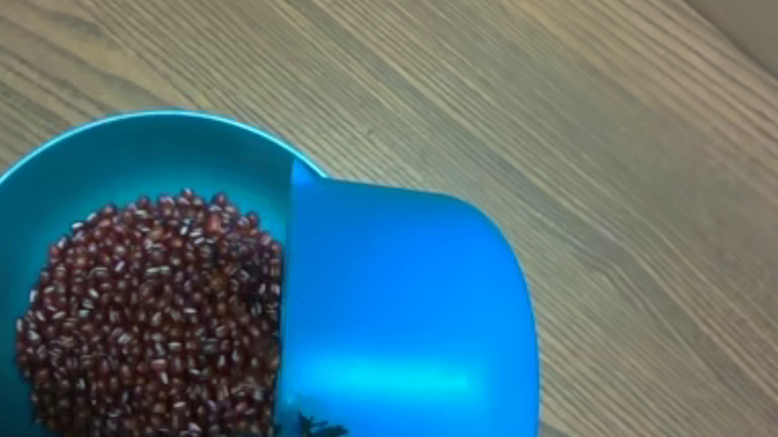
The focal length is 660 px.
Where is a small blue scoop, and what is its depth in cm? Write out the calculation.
Position in the image: (409, 370)
Edge pixels: (285, 366), (538, 382)
Apparent size = sqrt((538 - 285)^2 + (382 - 366)^2) = 254 px
Real size: about 4.0 cm
Depth = focal length * real size / apparent size = 660 * 4.0 / 254 = 10.4 cm
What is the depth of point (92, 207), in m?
0.286
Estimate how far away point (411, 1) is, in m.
0.382
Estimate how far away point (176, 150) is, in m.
0.274
